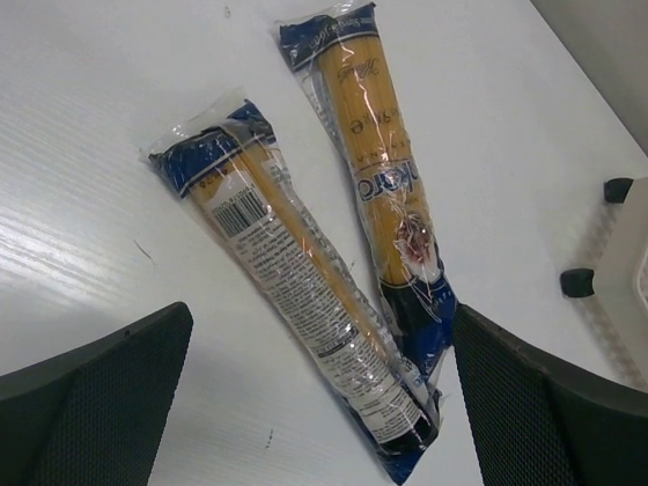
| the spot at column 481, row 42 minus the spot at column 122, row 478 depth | 35.9 centimeters |
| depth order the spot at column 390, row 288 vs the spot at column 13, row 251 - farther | the spot at column 390, row 288 |
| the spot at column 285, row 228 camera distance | 27.3 centimeters |
